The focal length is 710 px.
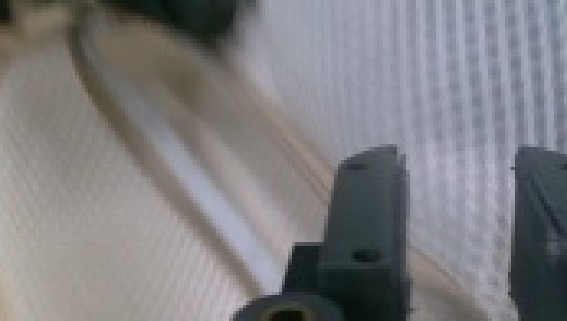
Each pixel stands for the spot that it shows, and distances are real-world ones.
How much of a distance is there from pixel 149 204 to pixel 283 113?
52 mm

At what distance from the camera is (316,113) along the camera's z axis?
0.754 feet

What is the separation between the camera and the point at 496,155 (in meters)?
0.183

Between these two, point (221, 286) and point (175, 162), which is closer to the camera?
point (221, 286)

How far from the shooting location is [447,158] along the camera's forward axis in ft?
0.634

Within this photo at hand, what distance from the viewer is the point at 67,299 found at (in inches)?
8.83

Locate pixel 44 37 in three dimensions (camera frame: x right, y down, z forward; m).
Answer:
(-0.094, -0.049, 0.303)

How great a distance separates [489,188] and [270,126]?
0.082 metres

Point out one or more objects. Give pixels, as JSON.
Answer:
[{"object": "hem cord", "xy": [178, 165]}]

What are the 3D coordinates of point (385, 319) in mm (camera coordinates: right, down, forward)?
(11, 17, 77)

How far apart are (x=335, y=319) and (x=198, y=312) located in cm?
13.6

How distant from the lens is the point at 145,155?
0.246m

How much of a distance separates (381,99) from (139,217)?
0.084 meters

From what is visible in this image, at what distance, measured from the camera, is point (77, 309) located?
0.722 ft

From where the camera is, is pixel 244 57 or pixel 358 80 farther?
pixel 244 57

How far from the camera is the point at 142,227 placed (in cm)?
22.9

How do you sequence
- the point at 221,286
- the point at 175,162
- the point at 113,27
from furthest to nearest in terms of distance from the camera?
the point at 113,27
the point at 175,162
the point at 221,286

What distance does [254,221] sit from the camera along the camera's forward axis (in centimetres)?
21.3
